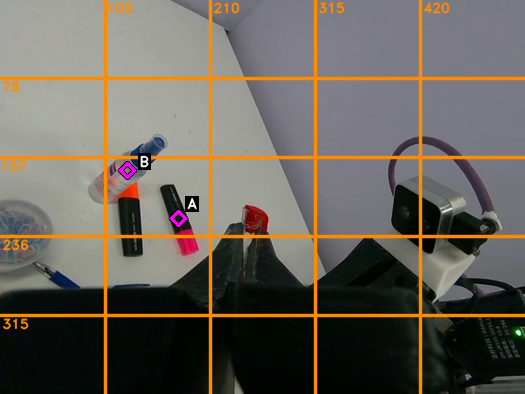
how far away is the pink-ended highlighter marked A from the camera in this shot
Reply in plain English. It's about 45.4 cm away.
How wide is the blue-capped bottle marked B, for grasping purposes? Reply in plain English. 3.0 cm
